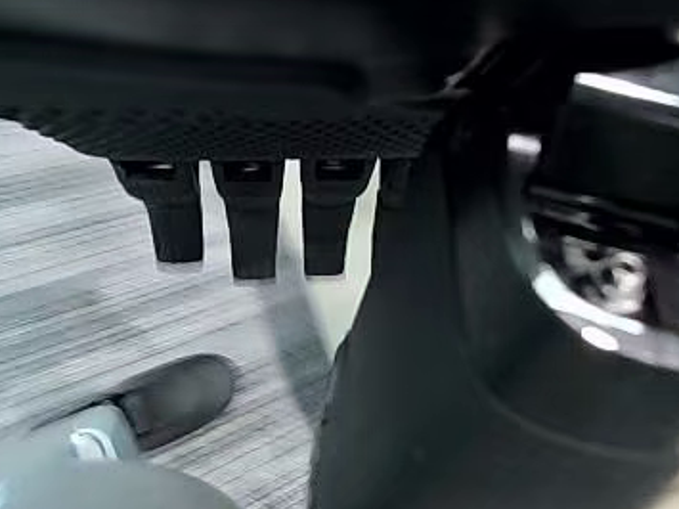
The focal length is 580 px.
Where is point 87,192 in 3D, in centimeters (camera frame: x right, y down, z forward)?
(-26.7, -6.6, 59.3)

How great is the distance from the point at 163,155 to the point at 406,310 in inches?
1.88

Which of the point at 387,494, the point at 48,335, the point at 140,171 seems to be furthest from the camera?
the point at 48,335

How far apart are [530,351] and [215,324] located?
0.57 meters

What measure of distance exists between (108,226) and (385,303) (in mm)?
576

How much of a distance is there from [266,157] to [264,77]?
0.03m

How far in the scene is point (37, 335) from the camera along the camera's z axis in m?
0.55

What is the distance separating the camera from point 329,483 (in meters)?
0.09

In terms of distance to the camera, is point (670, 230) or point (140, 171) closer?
point (670, 230)

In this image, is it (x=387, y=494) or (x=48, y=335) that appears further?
(x=48, y=335)

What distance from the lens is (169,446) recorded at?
56.7cm

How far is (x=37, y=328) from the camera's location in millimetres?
555

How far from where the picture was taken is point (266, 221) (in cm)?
15.4

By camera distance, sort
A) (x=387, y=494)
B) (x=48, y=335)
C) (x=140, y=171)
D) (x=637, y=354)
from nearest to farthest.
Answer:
(x=637, y=354) → (x=387, y=494) → (x=140, y=171) → (x=48, y=335)

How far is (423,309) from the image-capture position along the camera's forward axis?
0.07 meters

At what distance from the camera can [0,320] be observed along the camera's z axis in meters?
0.55

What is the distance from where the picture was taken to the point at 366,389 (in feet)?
0.26

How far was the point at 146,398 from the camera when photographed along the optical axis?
1.770 feet

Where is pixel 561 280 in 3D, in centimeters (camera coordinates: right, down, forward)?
(2.0, 0.2, 5.4)

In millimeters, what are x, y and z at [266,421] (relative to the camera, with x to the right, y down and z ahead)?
(-75, 170, 598)

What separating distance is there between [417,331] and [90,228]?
0.58m

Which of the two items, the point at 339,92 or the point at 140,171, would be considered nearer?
the point at 339,92
